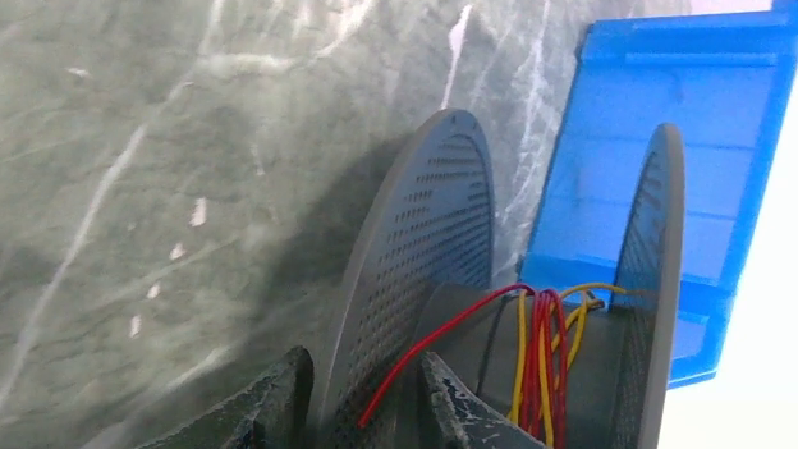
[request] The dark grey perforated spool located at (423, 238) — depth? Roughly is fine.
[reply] 7in
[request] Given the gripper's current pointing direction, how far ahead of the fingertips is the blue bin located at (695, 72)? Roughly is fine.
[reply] 8in
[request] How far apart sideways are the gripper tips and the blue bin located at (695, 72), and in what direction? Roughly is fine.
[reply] right by 7in
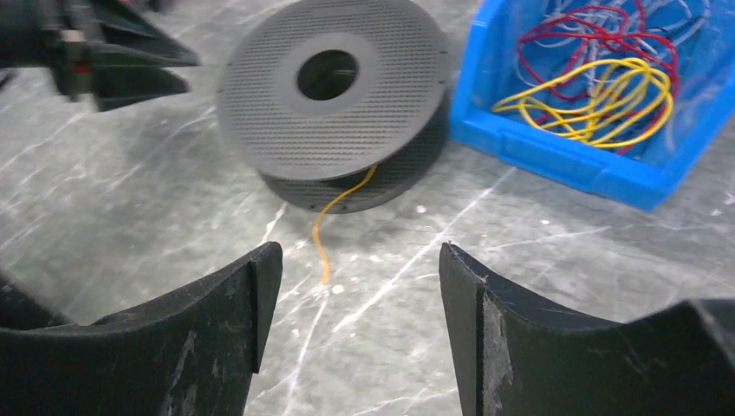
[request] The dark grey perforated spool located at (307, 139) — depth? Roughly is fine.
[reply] 11in
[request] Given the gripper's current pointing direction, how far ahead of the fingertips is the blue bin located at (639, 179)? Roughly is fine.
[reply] 3in
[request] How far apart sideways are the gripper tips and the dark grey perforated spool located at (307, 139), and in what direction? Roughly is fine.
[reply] left by 2in
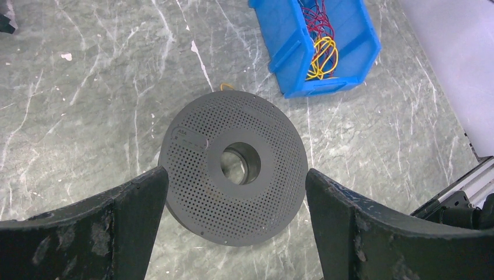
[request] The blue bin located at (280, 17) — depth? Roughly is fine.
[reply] 16in
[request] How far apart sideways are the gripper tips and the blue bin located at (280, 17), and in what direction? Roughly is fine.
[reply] right by 2in
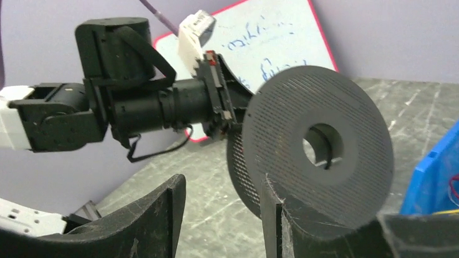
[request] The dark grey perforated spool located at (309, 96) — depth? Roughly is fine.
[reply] 12in
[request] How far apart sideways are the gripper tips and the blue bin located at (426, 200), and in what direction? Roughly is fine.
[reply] right by 10in
